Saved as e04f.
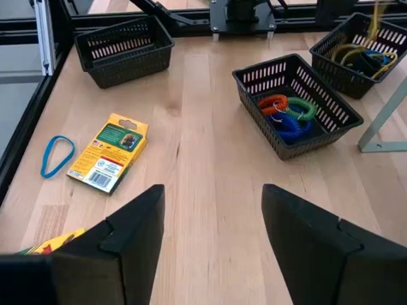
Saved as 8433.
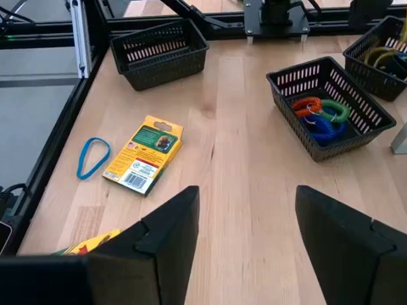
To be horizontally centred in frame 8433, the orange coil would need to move left.
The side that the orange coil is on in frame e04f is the right.
